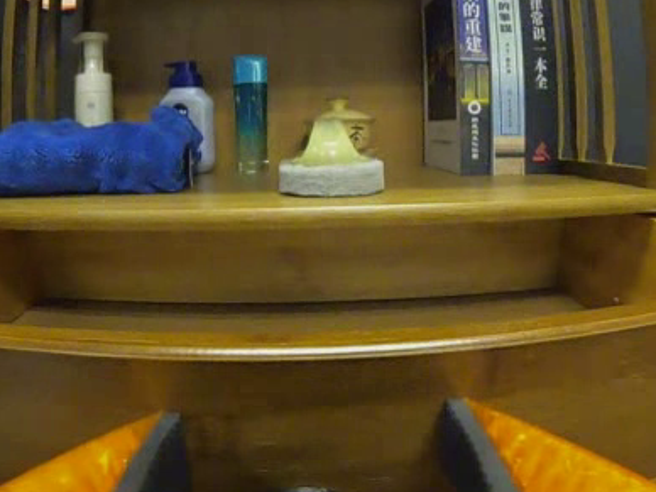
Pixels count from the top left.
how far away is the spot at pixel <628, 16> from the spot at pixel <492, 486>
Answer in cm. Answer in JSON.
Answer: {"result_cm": 118.9}
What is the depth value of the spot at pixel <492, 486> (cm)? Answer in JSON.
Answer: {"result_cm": 11.0}
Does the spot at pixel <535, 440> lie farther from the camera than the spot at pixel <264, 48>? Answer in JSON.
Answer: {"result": false}
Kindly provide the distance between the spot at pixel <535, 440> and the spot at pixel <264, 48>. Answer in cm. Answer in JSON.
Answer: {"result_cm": 65.5}
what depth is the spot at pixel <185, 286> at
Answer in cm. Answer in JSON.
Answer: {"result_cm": 50.6}
